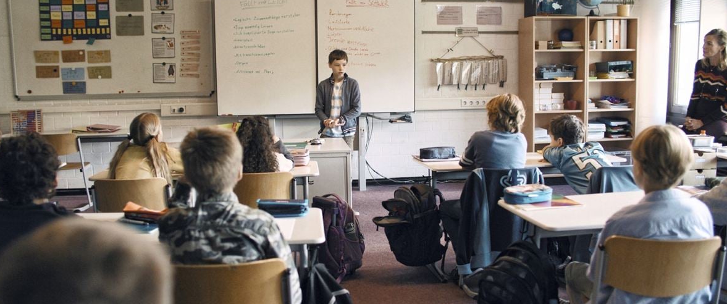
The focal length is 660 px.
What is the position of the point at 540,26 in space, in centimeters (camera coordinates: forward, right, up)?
(724, 193, 138)

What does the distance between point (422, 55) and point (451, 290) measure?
12.3 ft

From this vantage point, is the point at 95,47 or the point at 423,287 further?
the point at 95,47

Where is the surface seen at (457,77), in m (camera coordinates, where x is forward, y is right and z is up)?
(7.17, 1.02, 0.81)

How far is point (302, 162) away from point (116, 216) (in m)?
1.60

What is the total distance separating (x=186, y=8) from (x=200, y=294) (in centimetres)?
528

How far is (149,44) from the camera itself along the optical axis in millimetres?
6712

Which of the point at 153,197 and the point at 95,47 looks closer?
the point at 153,197

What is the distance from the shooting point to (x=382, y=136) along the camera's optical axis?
724 cm

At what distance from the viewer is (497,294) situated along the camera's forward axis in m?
2.82

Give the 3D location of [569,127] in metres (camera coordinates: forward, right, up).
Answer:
(3.78, 1.18, 0.14)

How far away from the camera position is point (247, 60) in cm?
668

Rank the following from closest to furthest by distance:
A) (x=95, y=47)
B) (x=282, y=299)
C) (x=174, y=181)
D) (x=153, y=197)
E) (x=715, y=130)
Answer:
(x=282, y=299), (x=153, y=197), (x=174, y=181), (x=715, y=130), (x=95, y=47)

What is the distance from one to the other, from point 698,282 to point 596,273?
0.31 metres

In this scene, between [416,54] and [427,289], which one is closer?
[427,289]

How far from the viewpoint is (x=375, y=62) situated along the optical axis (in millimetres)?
6890

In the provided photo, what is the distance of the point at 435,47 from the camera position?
7.13 m

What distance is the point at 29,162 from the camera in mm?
2298

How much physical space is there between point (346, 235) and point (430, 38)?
12.0ft

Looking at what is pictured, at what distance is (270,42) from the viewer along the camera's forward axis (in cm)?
670

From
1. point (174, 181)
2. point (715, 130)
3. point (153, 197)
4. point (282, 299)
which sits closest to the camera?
point (282, 299)

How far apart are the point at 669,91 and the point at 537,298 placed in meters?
5.53

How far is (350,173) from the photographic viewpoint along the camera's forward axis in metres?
5.01
